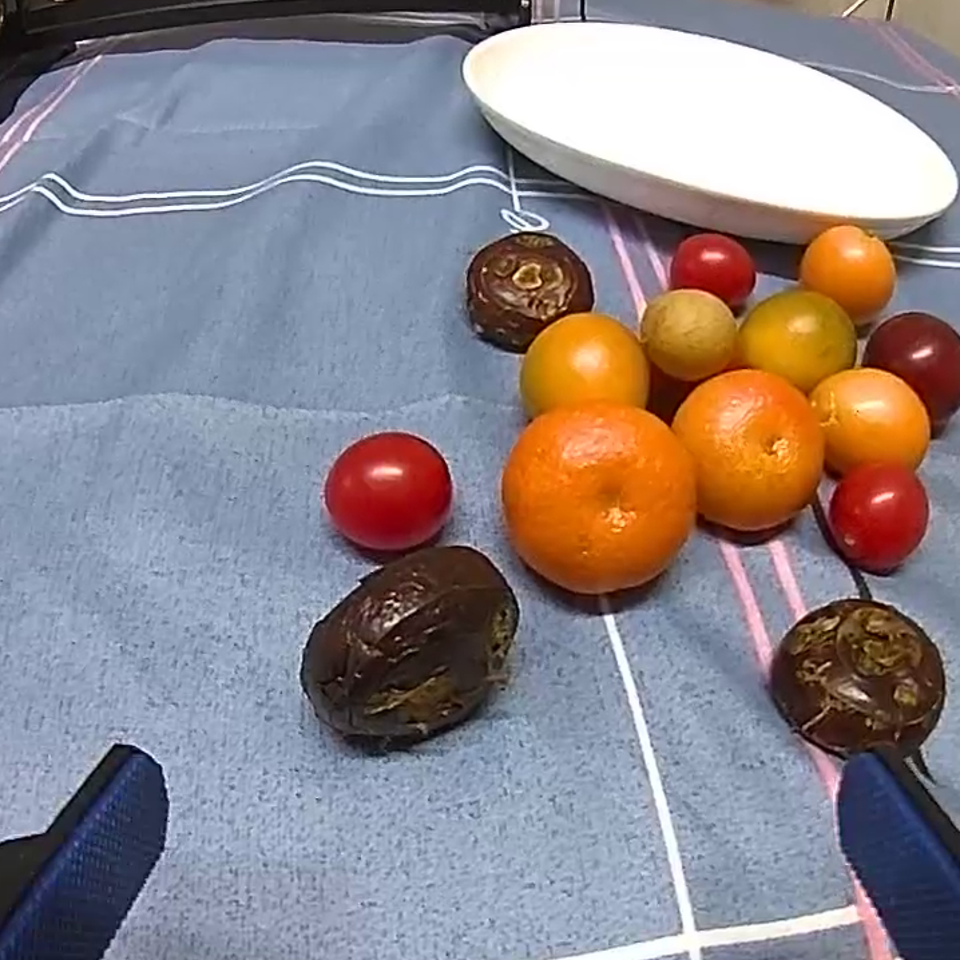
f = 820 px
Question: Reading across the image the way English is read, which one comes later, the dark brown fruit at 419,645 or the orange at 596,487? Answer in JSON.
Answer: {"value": "the orange"}

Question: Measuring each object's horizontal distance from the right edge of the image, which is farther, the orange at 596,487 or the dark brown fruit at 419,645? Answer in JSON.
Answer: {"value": "the dark brown fruit"}

